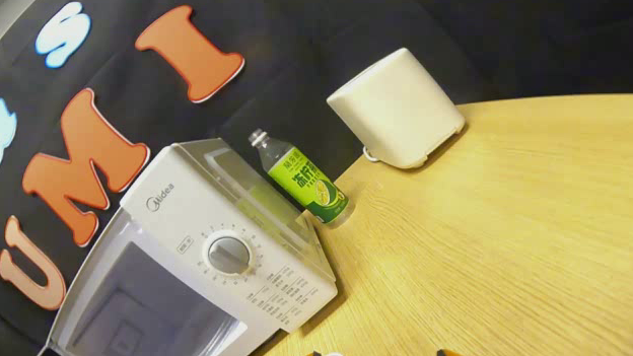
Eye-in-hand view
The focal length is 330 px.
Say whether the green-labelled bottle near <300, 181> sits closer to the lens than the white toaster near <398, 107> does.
No.
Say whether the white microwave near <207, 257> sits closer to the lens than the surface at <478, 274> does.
No.
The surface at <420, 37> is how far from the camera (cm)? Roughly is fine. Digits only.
80
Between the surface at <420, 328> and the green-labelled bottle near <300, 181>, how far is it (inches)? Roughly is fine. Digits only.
12
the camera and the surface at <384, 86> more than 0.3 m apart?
Yes.
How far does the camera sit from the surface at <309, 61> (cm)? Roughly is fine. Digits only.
77
